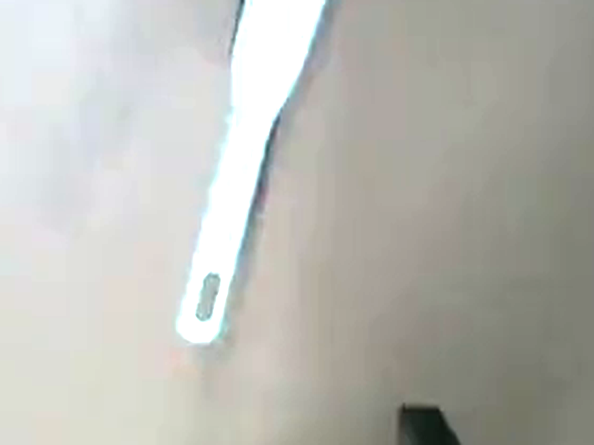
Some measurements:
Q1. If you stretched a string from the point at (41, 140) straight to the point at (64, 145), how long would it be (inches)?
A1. 0.6 in

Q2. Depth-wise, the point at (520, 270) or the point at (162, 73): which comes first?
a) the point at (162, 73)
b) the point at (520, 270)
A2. a) the point at (162, 73)

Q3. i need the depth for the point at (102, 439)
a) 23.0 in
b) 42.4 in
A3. a) 23.0 in

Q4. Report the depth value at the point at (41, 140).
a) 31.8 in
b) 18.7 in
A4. b) 18.7 in

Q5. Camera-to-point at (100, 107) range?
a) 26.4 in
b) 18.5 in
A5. b) 18.5 in

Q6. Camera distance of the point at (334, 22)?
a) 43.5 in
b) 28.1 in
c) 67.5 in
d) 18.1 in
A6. d) 18.1 in

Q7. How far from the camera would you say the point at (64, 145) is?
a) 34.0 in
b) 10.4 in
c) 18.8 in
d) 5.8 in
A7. c) 18.8 in

